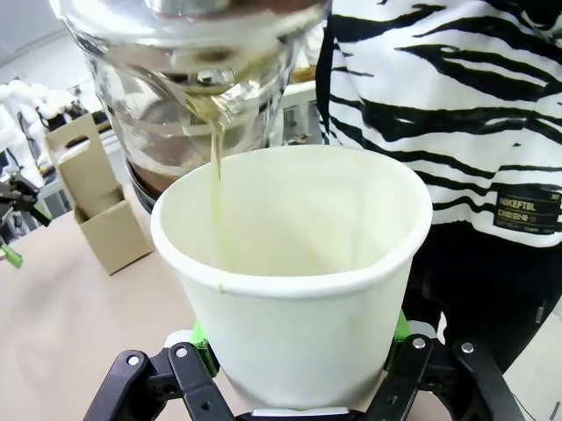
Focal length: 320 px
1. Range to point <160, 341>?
approx. 12.0 inches
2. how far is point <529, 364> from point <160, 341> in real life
approx. 48.2 inches
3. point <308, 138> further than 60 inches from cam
yep
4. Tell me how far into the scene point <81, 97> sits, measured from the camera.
approx. 178.0 inches
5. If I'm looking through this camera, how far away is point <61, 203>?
approx. 86.3 inches
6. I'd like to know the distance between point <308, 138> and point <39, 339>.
approx. 137.3 inches
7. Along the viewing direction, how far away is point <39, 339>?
approx. 12.7 inches
